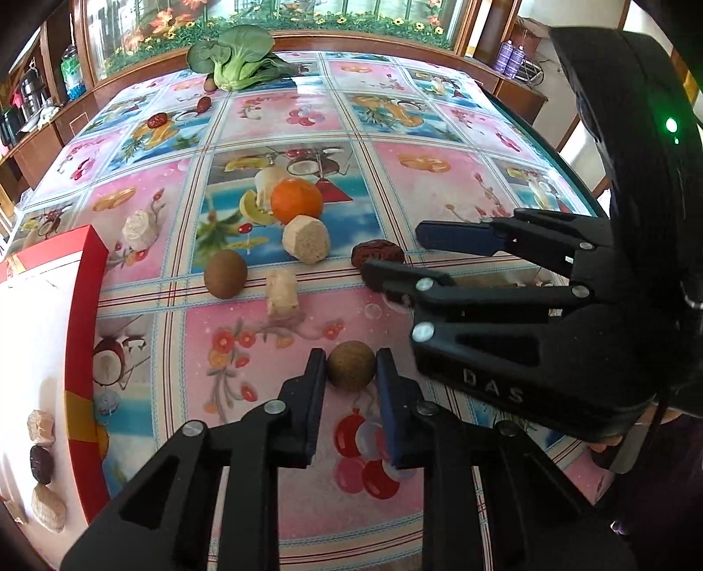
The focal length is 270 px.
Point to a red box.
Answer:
[86,351]

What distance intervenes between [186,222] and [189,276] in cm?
4.7

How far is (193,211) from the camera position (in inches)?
6.45

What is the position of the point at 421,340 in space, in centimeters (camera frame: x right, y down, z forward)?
(2.2, 1.5, 7.8)

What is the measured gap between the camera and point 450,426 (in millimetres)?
68

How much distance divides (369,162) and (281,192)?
3.90 inches

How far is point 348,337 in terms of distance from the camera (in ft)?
0.445

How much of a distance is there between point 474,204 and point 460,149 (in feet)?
0.315

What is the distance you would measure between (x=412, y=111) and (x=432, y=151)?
105mm

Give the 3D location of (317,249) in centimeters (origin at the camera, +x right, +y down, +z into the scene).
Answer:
(-1.7, -2.2, 14.5)

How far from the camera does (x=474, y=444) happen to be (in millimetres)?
63

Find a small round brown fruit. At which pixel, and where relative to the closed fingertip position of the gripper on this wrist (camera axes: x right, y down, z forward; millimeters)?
(350, 365), offset (1, -3, -19)

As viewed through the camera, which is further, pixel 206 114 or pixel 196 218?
pixel 206 114

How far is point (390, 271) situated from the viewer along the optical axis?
0.127m

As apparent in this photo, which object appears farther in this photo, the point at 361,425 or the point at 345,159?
the point at 345,159

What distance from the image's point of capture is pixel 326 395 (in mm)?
120

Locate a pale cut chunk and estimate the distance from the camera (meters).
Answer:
(305, 239), 0.139 meters

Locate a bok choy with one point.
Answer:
(237,57)

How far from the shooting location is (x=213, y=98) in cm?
26.3

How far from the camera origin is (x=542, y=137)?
0.340 m

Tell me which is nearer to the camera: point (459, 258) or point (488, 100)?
point (459, 258)
